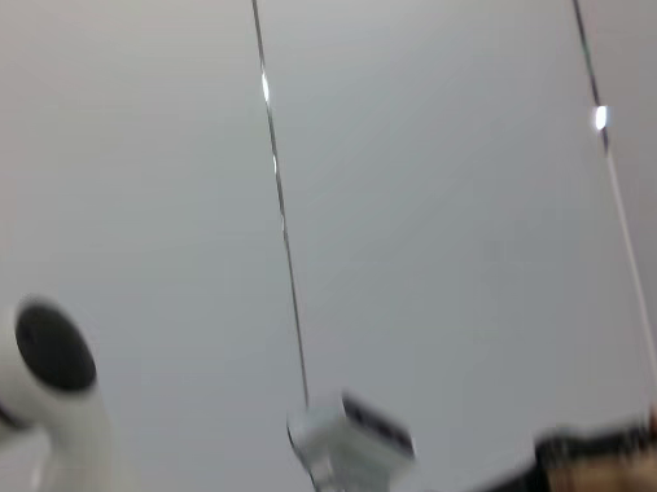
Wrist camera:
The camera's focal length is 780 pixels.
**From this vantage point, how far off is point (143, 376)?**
Roughly 823 mm from the viewpoint.

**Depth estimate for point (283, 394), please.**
About 842 mm.

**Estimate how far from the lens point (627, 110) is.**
953 mm or so.

